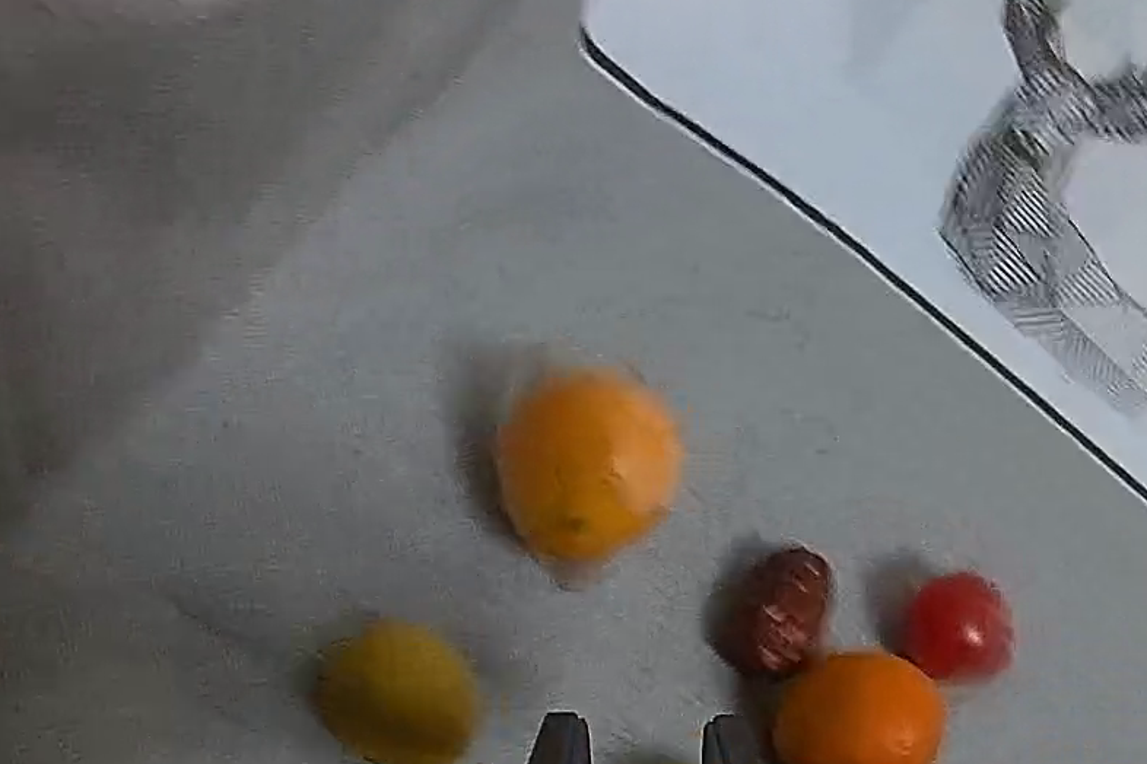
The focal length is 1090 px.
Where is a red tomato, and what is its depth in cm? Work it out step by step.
Position in the image: (959, 624)
Opposite edges: (952, 572), (952, 684)
Size in the image = 684 − 572 = 112 px
Real size ≈ 2.9 cm
Distance = focal length × real size ÷ size in the image = 1090 × 2.9 ÷ 112 = 28.2 cm
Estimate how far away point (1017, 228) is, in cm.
38.2
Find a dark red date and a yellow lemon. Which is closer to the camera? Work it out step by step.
Dark red date: at (777, 605), depth ≈ 24.4 cm
Yellow lemon: at (397, 693), depth ≈ 18.8 cm
Depths: 18.8 < 24.4
Closer to the camera: yellow lemon
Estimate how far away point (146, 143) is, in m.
0.133
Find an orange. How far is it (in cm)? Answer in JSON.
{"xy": [860, 719], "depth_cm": 22.7}
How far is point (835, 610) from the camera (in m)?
0.274
